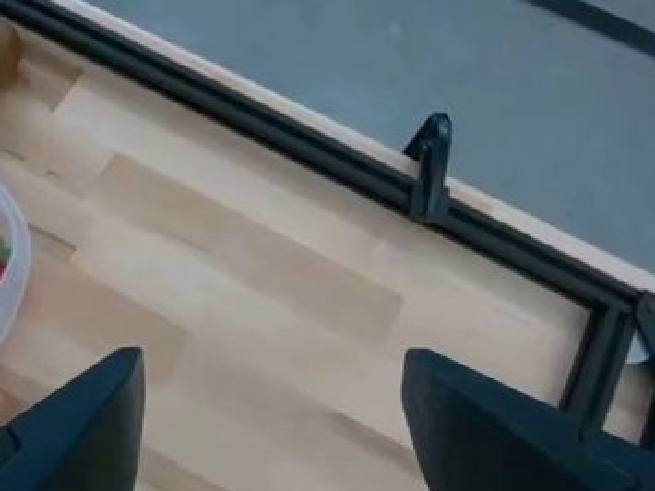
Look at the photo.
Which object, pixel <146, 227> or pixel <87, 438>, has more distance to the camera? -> pixel <146, 227>
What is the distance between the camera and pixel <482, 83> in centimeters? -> 147.9
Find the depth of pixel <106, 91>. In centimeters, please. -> 41.8
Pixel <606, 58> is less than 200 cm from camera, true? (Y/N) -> Y
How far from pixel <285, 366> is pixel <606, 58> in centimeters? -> 146.9
